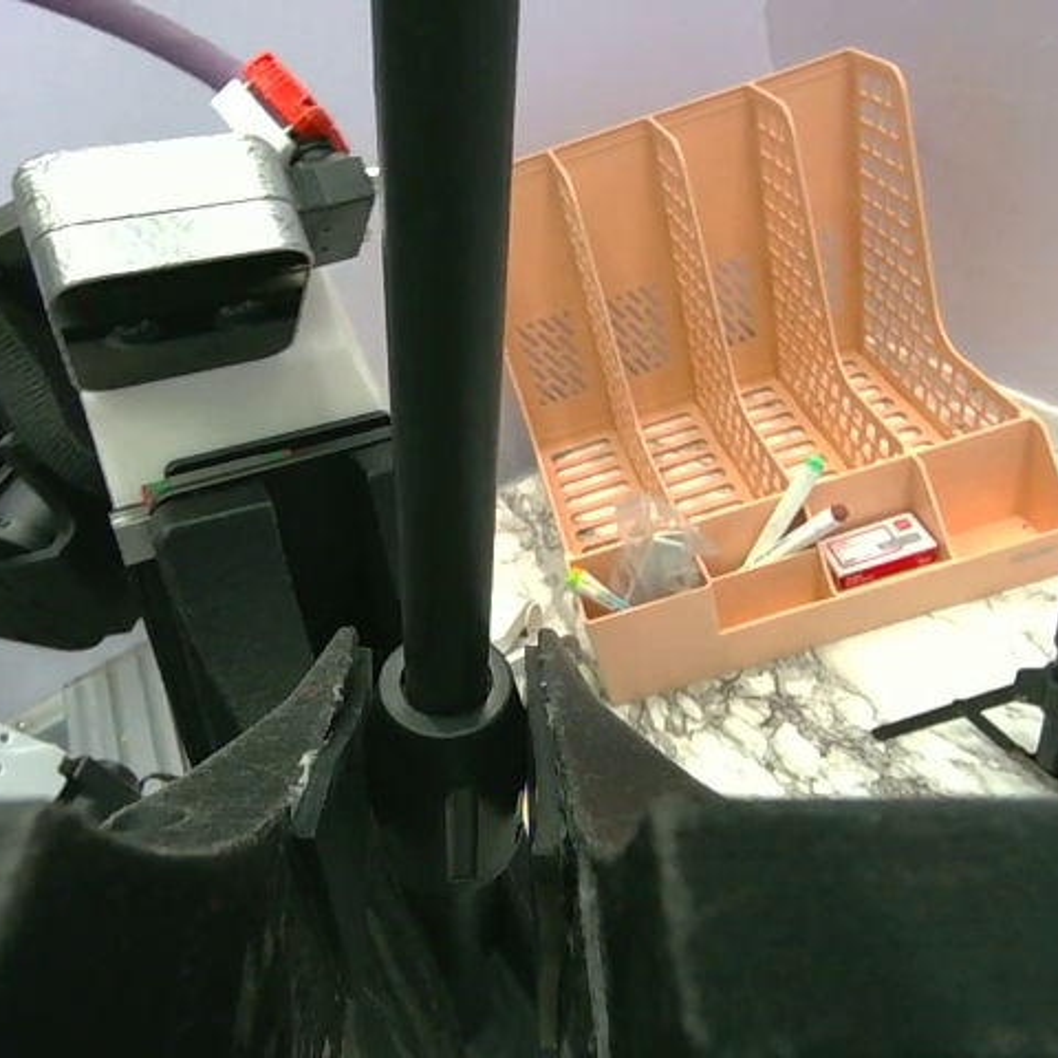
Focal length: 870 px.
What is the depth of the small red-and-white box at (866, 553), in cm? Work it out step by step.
Actual span ≈ 7.1 cm
Edges: (829, 565), (930, 534)
Span in pixels = √((930 - 829)² + (565 - 534)²) = 106 px
Depth = focal length × actual span / span in pixels = 870 × 7.1 / 106 = 58.3 cm
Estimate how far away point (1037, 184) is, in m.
0.625
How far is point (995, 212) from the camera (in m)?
0.667
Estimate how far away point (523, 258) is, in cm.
71.4
